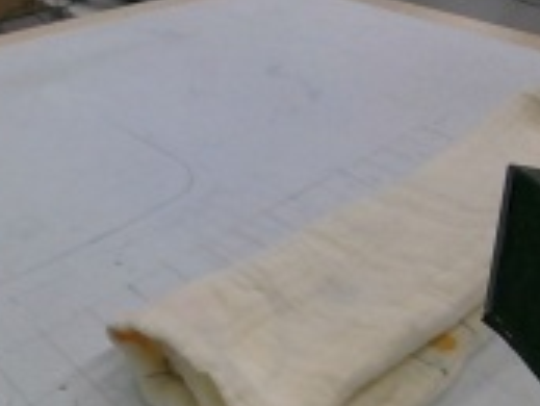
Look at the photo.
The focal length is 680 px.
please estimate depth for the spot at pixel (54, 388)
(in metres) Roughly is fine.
about 0.21 m
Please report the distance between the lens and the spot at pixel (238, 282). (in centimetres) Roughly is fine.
about 24 cm
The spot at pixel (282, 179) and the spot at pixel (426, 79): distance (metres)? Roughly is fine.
about 0.18 m
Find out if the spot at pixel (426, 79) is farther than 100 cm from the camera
no
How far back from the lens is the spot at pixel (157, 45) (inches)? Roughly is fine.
about 19 in
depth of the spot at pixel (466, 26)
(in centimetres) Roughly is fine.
about 58 cm
